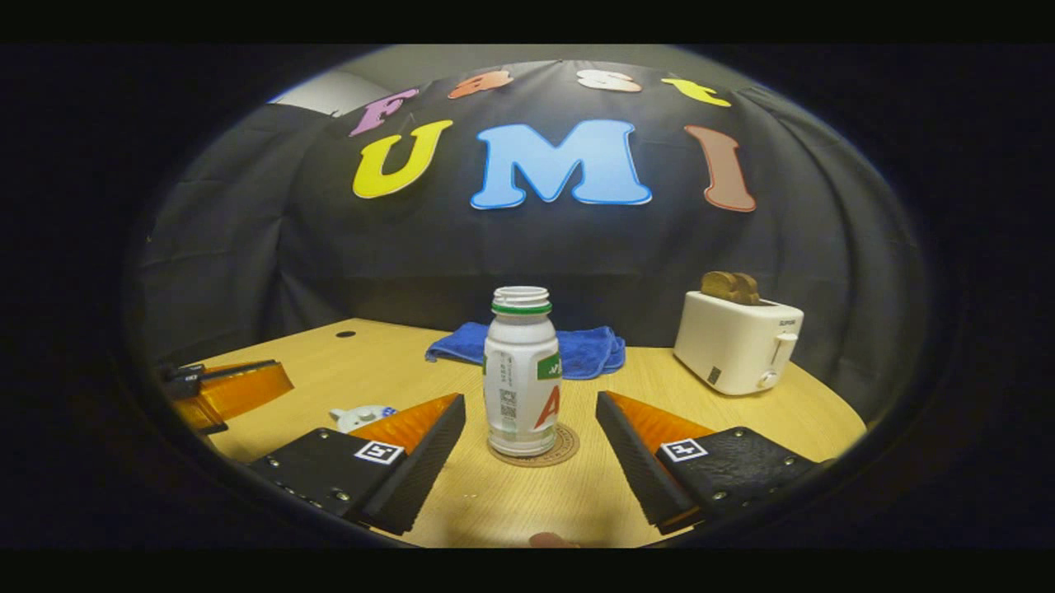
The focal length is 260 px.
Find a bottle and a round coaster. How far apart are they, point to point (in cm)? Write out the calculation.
Bottle: at (520, 371), depth ≈ 18.7 cm
Round coaster: at (565, 449), depth ≈ 22.3 cm
Difference in the image plane ≈ 11.6 cm
Depth difference = 22.3 − 18.7 = 3.6 cm
Distance = √(difference in the image plane² + depth difference²) = √(11.6² + 3.6²) = 12.1 cm
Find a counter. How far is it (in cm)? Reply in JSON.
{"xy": [371, 354], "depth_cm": 45.5}
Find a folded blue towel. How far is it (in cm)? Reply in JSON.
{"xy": [577, 346], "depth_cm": 42.5}
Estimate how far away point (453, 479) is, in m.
0.17
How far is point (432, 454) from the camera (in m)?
0.09
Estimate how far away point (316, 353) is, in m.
0.43
